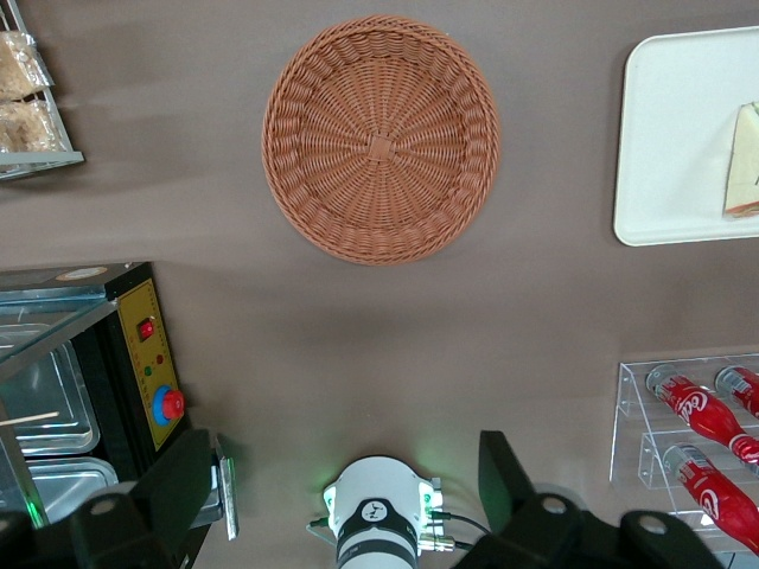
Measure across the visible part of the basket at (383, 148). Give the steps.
Real size ≈ 28.7 cm
Opposite edges: (262, 140), (498, 140)
Size in the image = 498 - 262 = 236 px
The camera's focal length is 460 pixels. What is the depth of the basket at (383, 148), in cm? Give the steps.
Distance = focal length × real size / size in the image = 460 × 28.7 / 236 = 55.9 cm
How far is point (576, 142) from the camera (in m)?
0.610
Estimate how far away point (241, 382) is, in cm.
73.2
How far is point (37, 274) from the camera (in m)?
0.638
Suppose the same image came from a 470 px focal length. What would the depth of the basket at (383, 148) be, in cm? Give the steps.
Distance = focal length × real size / size in the image = 470 × 28.7 / 236 = 57.2 cm
